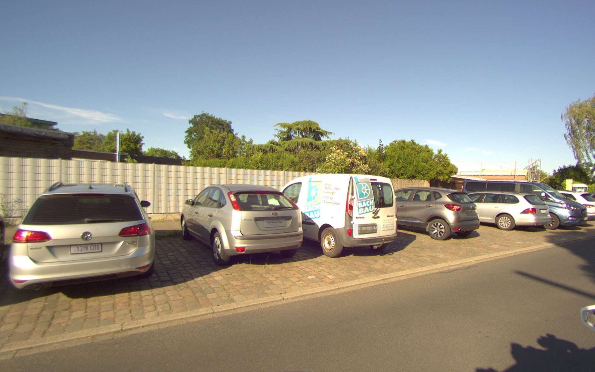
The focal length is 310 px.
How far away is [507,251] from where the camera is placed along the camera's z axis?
7.81 meters

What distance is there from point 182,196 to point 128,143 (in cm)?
5236

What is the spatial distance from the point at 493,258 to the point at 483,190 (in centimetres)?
712

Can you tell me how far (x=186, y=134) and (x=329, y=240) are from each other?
244ft

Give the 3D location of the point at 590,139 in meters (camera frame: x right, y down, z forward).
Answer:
(34.59, -5.52, 36.35)

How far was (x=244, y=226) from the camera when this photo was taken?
5416 millimetres

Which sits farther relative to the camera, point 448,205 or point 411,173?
point 411,173

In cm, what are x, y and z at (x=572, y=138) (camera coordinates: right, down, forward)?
(3316, -579, 3704)

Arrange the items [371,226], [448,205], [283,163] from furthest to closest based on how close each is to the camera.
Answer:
[283,163] → [448,205] → [371,226]

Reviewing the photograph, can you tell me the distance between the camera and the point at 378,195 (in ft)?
22.0

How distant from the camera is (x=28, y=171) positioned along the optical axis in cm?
874

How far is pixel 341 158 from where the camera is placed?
1516 centimetres

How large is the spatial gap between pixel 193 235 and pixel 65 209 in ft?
13.1

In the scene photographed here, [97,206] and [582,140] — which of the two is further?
[582,140]

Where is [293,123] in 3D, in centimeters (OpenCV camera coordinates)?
(-45, -440, 2167)

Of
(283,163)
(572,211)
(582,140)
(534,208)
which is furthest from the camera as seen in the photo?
(582,140)

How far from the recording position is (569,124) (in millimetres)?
38844

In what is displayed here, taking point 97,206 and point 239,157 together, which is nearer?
point 97,206

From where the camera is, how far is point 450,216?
9127 millimetres

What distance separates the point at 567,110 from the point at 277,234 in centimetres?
4522

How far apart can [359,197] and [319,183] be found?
3.45 feet

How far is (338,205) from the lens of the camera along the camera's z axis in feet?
21.3

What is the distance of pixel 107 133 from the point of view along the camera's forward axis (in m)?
54.3
